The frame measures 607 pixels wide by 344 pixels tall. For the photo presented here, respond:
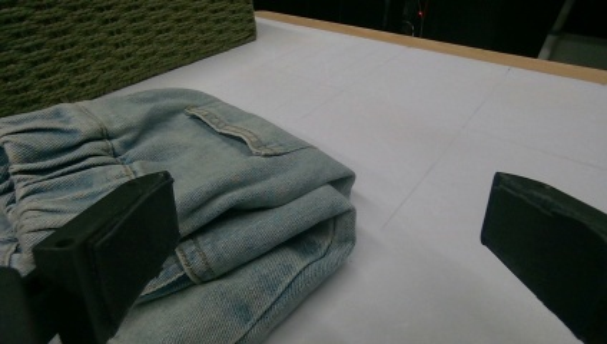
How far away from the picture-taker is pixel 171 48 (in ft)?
1.205

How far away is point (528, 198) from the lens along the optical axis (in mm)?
75

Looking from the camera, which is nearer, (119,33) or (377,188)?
(377,188)

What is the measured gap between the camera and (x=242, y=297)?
13.3cm

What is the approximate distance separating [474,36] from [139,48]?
4.955ft

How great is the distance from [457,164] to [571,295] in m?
0.165

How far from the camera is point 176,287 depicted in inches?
5.20

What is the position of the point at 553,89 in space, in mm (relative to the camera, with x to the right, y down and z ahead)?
(240, -79, 296)

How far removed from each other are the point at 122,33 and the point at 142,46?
0.076 ft

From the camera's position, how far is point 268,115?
0.938 feet

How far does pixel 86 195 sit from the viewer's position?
0.440 ft

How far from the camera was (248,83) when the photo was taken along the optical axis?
1.115 feet

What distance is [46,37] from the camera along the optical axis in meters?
0.282

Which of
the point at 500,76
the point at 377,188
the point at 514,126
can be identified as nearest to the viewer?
the point at 377,188

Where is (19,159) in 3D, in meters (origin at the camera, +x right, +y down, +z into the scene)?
(-0.135, -0.006, 0.148)

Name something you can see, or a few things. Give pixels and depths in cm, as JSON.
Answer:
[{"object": "folded denim", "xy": [236, 178], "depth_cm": 15.0}]

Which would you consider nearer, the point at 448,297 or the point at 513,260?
the point at 513,260
